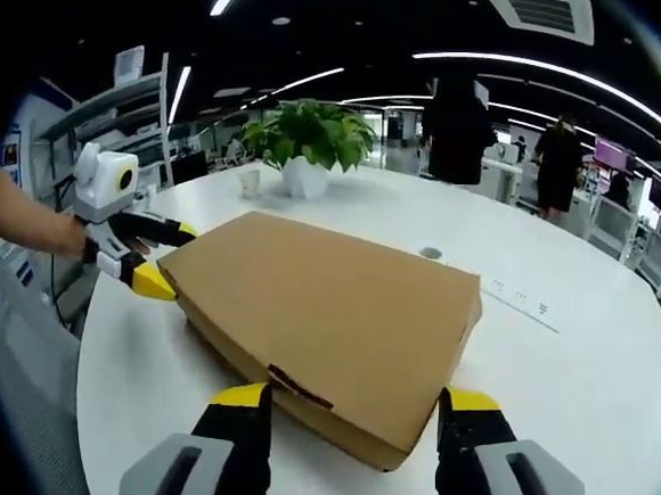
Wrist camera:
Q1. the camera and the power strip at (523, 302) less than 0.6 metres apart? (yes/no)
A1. yes

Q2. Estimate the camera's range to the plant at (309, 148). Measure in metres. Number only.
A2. 0.573

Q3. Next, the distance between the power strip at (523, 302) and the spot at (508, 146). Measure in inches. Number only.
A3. 212.8

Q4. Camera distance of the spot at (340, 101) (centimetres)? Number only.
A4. 538.4

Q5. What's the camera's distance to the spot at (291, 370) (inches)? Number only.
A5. 4.1

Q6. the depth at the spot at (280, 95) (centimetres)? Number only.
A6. 555.4

